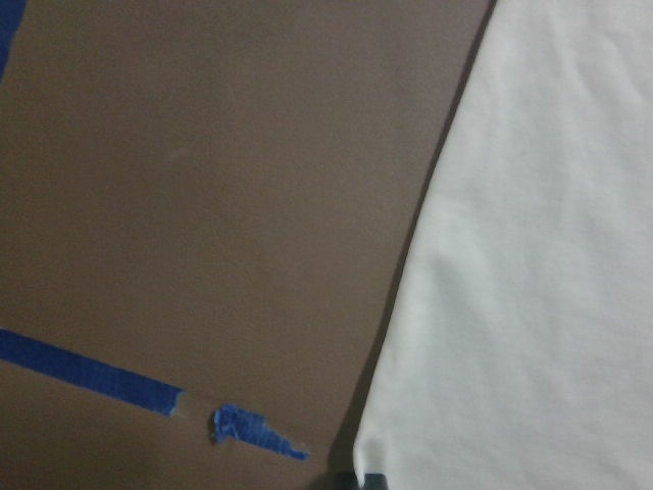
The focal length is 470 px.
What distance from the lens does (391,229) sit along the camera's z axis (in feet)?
0.509

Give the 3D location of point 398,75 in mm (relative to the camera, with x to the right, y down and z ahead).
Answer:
(23, -56, 154)

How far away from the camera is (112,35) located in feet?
0.507

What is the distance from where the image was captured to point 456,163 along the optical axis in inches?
6.11

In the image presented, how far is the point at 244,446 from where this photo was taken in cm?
15.6

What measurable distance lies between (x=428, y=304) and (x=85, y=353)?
11.4 cm

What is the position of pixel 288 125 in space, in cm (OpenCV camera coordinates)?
(-1.3, -4.0, 15.5)

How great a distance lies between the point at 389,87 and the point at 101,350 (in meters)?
0.128

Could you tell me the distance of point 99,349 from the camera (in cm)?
15.6

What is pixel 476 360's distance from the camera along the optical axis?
0.156m

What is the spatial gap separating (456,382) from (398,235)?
52mm

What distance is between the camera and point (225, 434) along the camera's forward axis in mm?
156

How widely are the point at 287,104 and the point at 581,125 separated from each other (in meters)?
0.096

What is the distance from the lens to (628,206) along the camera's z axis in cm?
15.4

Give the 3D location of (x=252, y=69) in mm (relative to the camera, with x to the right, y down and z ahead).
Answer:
(-24, -58, 155)

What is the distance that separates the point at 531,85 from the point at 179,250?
0.416 ft

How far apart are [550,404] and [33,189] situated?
18.4 cm

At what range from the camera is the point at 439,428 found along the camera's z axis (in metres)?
0.156
